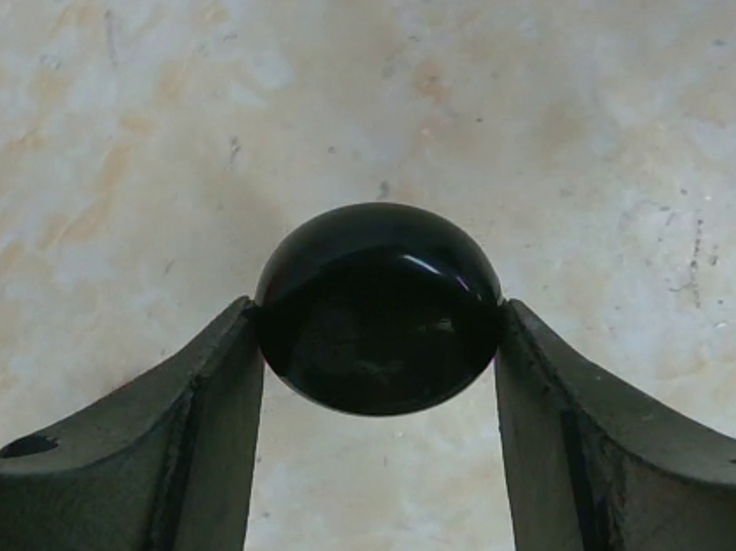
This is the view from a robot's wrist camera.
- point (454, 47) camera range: 231 mm
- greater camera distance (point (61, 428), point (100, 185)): point (100, 185)
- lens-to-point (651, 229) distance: 244 mm
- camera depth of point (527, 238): 243 mm
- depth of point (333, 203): 239 mm
